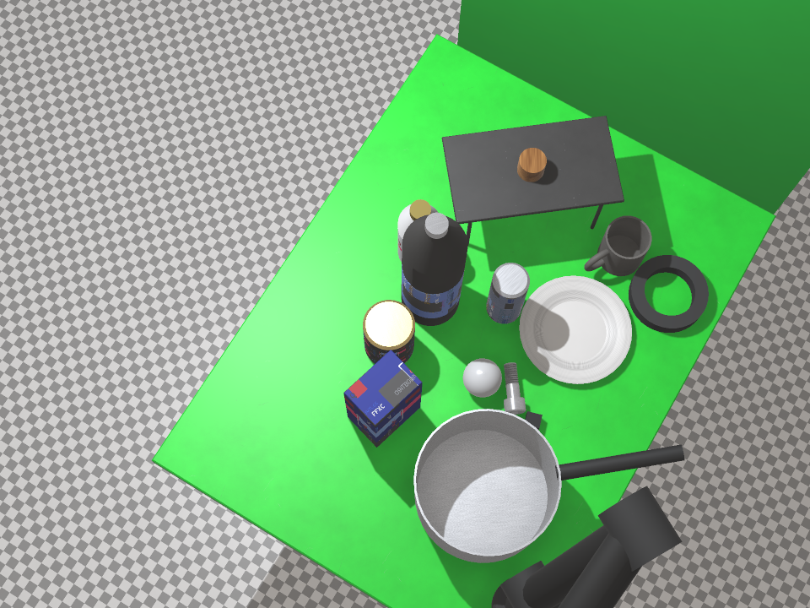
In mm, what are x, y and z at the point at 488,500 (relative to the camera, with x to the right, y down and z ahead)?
(119, 281, 1803)

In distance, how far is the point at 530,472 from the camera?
5.957 ft

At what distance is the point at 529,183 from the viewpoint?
181.1 centimetres

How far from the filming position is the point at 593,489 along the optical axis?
1813 mm

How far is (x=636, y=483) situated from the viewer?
8.321 ft

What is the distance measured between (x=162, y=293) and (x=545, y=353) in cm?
107.0

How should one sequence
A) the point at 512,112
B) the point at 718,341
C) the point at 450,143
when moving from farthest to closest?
the point at 718,341
the point at 512,112
the point at 450,143

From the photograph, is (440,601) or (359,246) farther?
(359,246)

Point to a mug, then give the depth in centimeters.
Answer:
(622, 247), 192.1 centimeters

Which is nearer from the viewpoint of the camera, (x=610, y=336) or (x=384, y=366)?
(x=384, y=366)

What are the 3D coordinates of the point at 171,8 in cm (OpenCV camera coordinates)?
(-53.0, -67.1, 285.5)

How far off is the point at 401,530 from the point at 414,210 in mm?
455

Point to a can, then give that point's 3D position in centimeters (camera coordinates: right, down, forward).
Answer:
[389,330], at (-2.2, 3.7, 176.8)

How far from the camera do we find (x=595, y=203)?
180.2 cm

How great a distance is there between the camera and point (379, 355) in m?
1.803

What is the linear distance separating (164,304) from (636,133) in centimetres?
106.0

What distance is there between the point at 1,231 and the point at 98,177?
0.769 feet

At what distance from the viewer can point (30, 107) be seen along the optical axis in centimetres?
277.8

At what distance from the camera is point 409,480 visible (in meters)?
1.815
